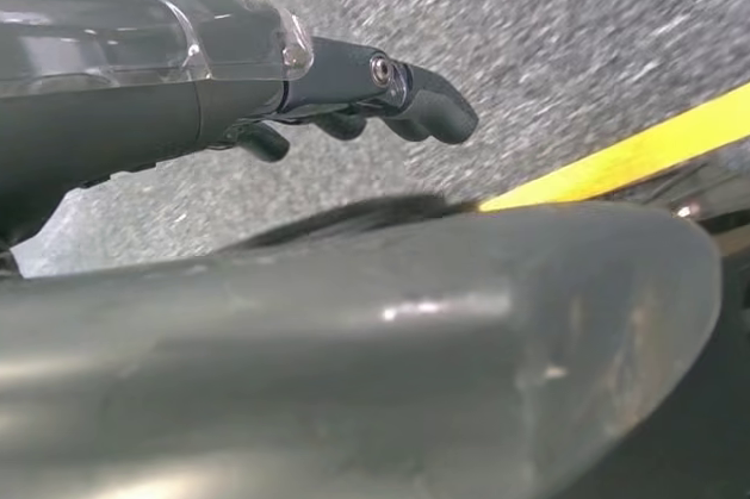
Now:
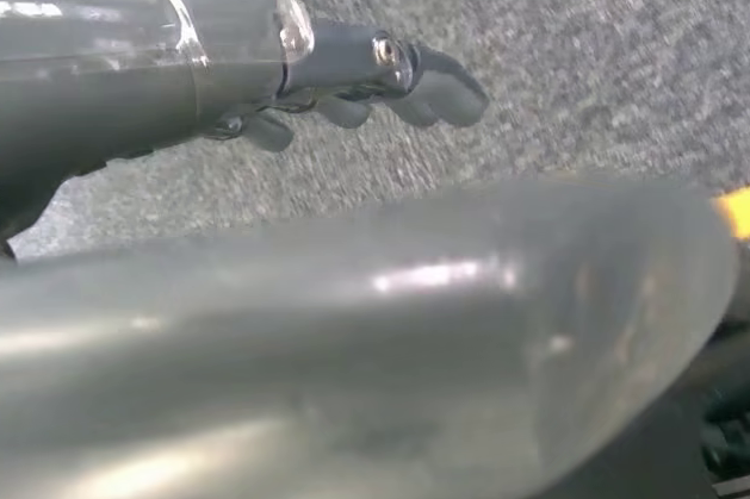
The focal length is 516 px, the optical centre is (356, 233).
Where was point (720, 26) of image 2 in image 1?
out of view
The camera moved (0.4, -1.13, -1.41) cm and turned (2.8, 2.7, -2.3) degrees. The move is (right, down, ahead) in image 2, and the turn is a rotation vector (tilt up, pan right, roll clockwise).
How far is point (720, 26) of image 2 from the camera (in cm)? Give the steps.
Match in image 1: out of view, so can't triangulate
Depth by eye ≈ 44.4 cm
